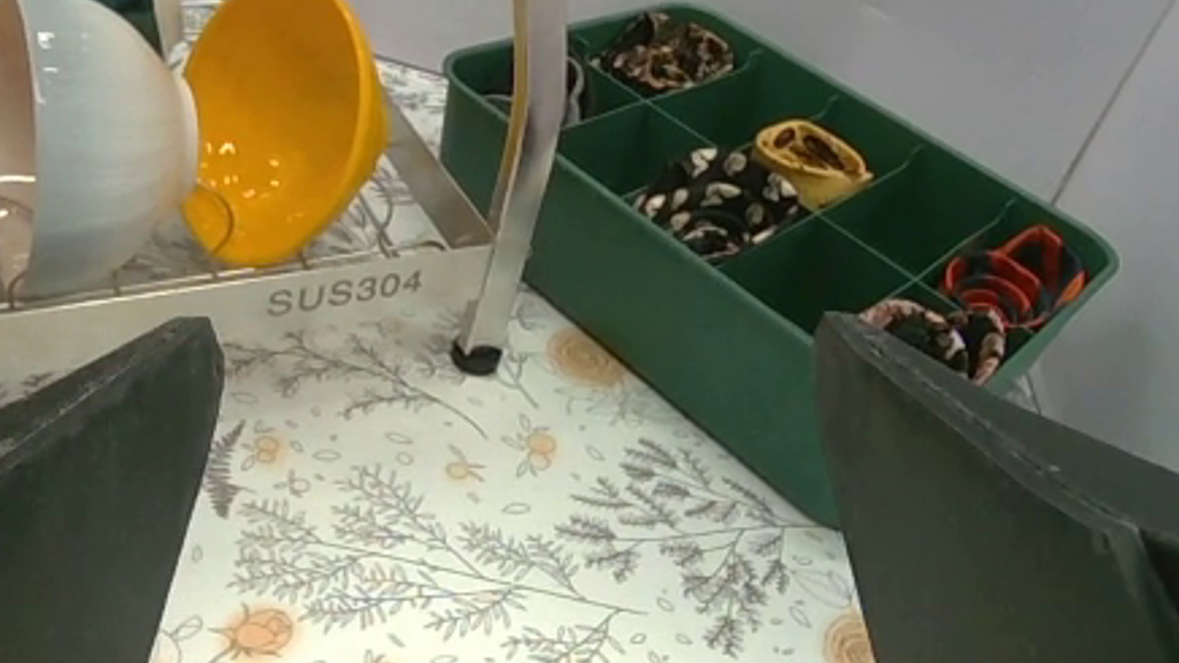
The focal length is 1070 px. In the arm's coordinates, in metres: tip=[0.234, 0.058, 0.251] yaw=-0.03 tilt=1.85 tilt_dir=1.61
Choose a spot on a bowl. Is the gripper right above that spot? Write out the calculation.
Bowl: pixel (93, 123)
Spot straight below the gripper: below the image
Offset right in the image ≈ -0.127 m
Offset up in the image ≈ 0.204 m
Image right, in the arm's axes = (cos(yaw), sin(yaw)) = (cos(-0.03), sin(-0.03)) = (1.000, -0.030)
Image up, in the arm's axes = (-sin(yaw), cos(yaw)) = (0.030, 1.000)
Move = offset right × image right + offset up × image up = -0.127 × (1.000, -0.030) + 0.204 × (0.030, 1.000) = (-0.121, 0.208) m
Goal = tip + move = (0.234, 0.058) + (-0.121, 0.208) = (0.113, 0.266) m
Distance to move = √((-0.121)² + 0.208²) = 0.241 m
Lined up (within 0.02 m)? 0.241 ≥ 0.02, so no
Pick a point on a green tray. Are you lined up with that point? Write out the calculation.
Green tray: pixel (717, 334)
Spot straight below the gripper: below the image
Offset right in the image ≈ 0.126 m
Offset up in the image ≈ 0.241 m
Image right, in the arm's axes = (cos(yaw), sin(yaw)) = (cos(-0.03), sin(-0.03)) = (1.000, -0.030)
Image up, in the arm's axes = (-sin(yaw), cos(yaw)) = (0.030, 1.000)
Move = offset right × image right + offset up × image up = 0.126 × (1.000, -0.030) + 0.241 × (0.030, 1.000) = (0.133, 0.237) m
Goal = tip + move = (0.234, 0.058) + (0.133, 0.237) = (0.367, 0.295) m
Distance to move = √(0.133² + 0.237²) = 0.272 m
Lined up (within 0.02 m)? 0.272 ≥ 0.02, so no
